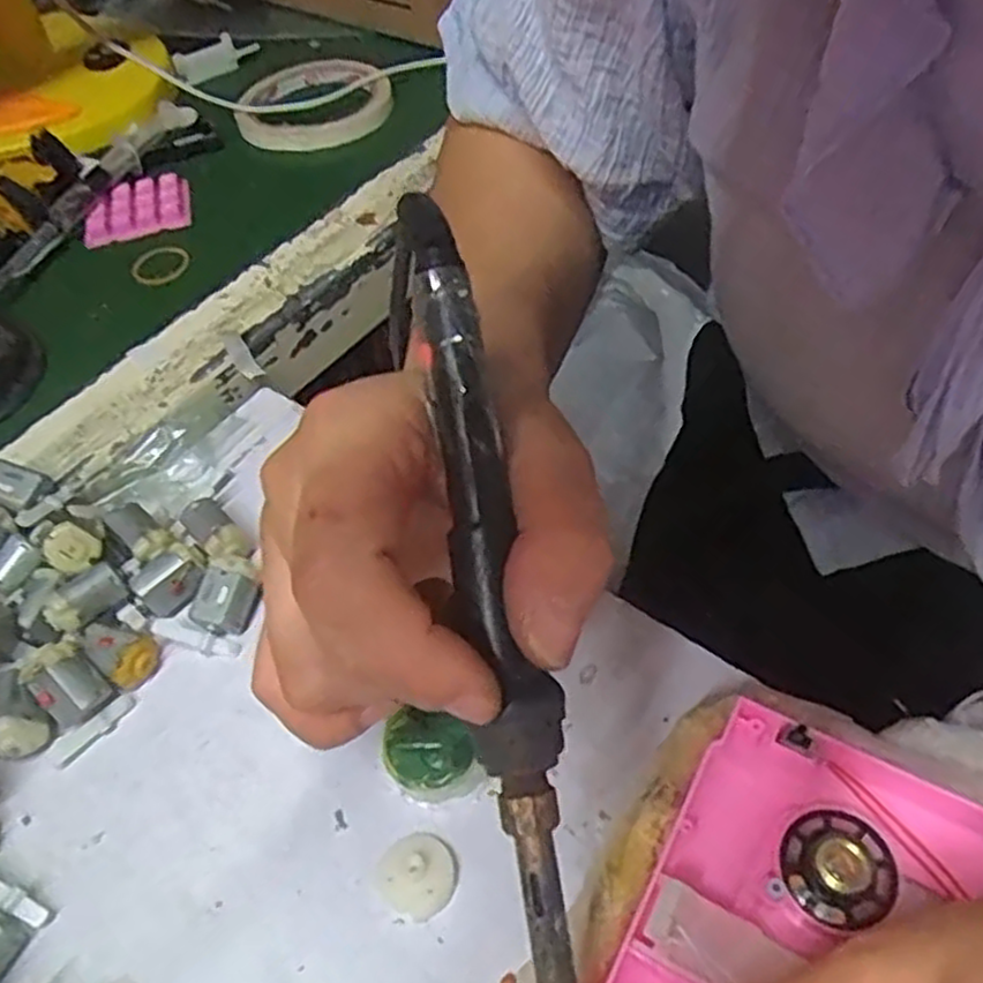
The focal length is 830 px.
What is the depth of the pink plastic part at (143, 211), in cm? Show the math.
Endpoints: (84, 222), (190, 197)
Physical size ~ 6.2 cm
Apparent size = sqrt((190 - 84)**2 + (222 - 197)**2) = 109 px
Distance from the camera = focal length * physical size / apparent size = 830 * 6.2 / 109 = 47.2 cm
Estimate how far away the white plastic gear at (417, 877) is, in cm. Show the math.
Endpoints: (417, 832), (417, 922)
Physical size ~ 2.8 cm
Apparent size = 922 - 832 = 90 px
Distance from the camera = focal length * physical size / apparent size = 830 * 2.8 / 90 = 25.8 cm
